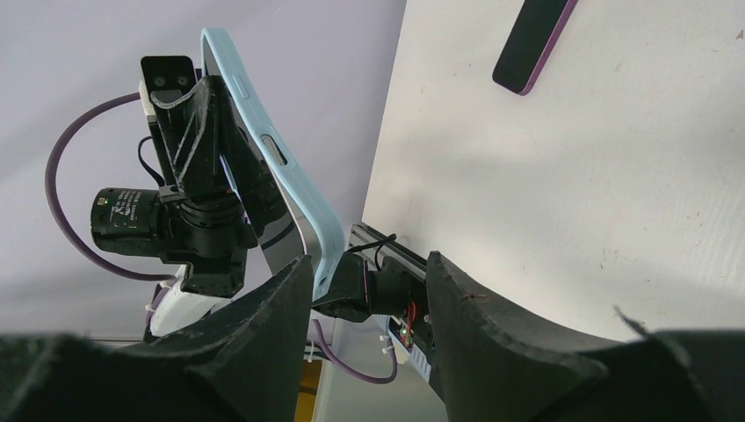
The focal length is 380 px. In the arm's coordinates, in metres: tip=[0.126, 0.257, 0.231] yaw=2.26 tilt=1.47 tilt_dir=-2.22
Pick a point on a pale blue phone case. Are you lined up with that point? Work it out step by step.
Pale blue phone case: at (291, 176)
Going straight down, the gripper lands at: (707, 302)
Offset right in the picture ≈ -0.011 m
Offset up in the picture ≈ 0.037 m
Picture right, in the arm's axes = (cos(yaw), sin(yaw)) = (cos(2.26), sin(2.26)) = (-0.636, 0.772)
Picture up, in the arm's axes = (-sin(yaw), cos(yaw)) = (-0.772, -0.636)
Move = offset right · picture right + offset up · picture up = -0.011 · (-0.636, 0.772) + 0.037 · (-0.772, -0.636) = (-0.022, -0.032) m
Goal = tip + move = (0.126, 0.257) + (-0.022, -0.032) = (0.104, 0.225) m
Length of the move = √((-0.022)² + (-0.032)²) = 0.039 m
Lined up (within 0.02 m)? 0.039 ≥ 0.02, so no
